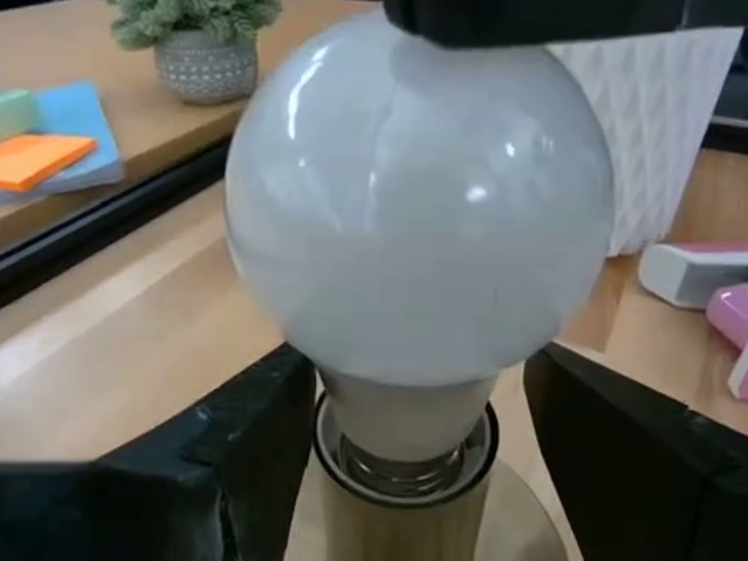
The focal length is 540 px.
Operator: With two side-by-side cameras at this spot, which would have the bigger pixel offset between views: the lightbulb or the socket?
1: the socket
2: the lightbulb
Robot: 2
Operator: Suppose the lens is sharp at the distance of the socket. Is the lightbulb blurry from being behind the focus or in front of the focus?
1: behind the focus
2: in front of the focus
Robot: 2
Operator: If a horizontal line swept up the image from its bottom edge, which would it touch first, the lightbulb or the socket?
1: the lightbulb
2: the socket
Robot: 2
